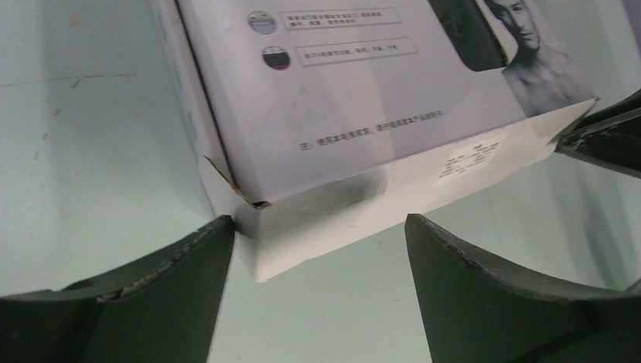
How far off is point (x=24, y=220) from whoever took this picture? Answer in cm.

about 17.2 centimetres

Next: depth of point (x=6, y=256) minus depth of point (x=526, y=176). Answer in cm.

about -18.6 centimetres

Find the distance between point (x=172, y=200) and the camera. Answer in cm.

about 20.4 centimetres

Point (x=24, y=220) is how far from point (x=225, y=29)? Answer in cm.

about 14.5 centimetres

